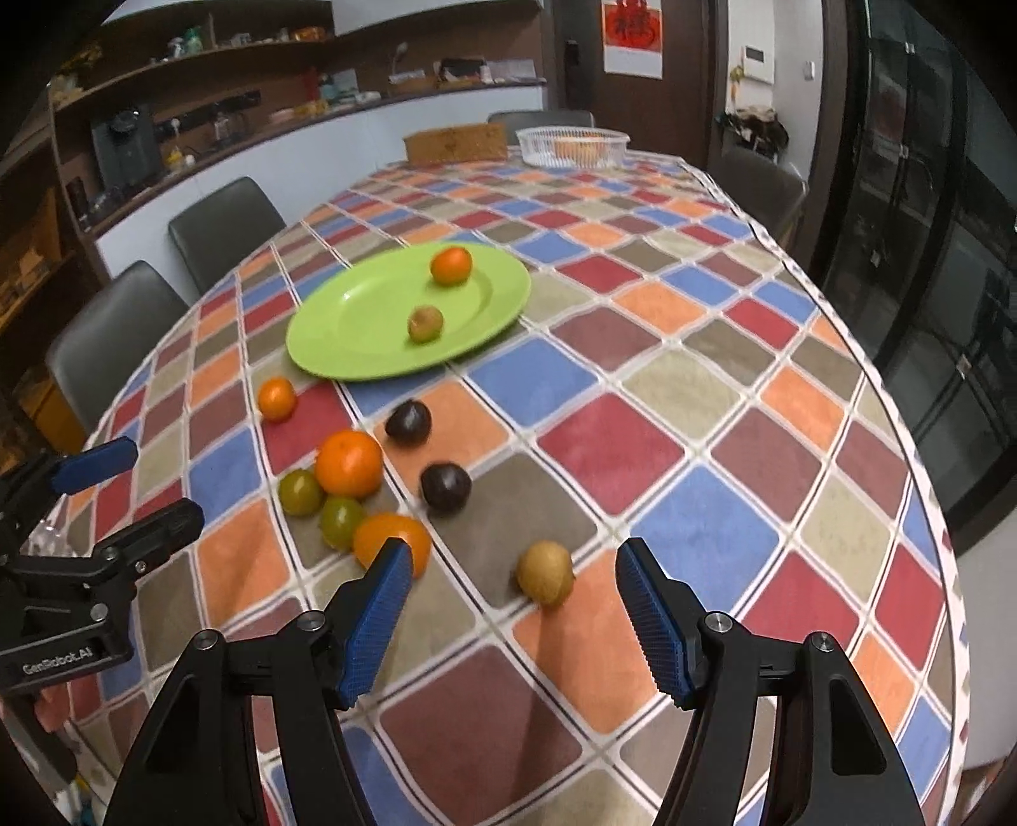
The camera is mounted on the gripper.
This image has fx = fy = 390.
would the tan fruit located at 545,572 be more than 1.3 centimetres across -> yes
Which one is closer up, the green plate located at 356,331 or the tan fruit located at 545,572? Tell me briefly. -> The tan fruit is nearer the lens.
